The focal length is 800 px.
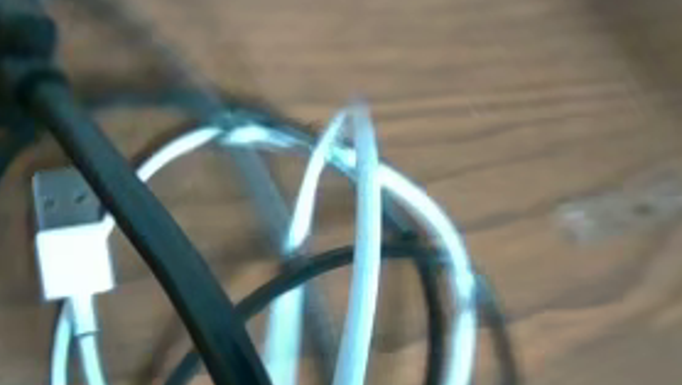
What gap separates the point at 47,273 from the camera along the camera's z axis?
16.0 centimetres

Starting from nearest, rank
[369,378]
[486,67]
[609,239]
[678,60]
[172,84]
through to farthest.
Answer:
[172,84] → [369,378] → [486,67] → [609,239] → [678,60]

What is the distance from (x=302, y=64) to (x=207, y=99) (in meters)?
0.032

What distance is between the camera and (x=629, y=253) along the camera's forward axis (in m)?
0.290

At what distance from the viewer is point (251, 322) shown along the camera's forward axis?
19.1 centimetres

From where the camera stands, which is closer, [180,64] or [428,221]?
[180,64]

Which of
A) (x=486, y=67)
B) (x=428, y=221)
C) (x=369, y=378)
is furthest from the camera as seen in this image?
(x=486, y=67)

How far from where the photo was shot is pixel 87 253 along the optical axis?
16.4 cm

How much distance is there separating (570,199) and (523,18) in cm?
6.3

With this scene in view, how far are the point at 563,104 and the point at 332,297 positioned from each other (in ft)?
0.401

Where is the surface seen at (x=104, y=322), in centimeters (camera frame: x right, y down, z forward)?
(-5.1, 2.8, 17.0)

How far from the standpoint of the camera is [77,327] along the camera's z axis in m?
0.165

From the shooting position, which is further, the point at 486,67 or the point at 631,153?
the point at 631,153

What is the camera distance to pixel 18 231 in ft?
0.532

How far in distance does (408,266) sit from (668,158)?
0.146 m

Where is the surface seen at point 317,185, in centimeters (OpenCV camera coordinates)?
(-0.6, -0.2, 21.1)

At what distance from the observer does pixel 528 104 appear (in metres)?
0.269

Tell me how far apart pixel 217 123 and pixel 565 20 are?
0.497 ft

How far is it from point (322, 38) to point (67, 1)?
0.070 meters

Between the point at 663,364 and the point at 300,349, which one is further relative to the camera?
the point at 663,364

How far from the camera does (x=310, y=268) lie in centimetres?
20.4

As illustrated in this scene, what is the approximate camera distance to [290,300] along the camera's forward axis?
199 mm

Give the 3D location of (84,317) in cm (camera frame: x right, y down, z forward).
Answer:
(-5.4, 2.7, 16.6)
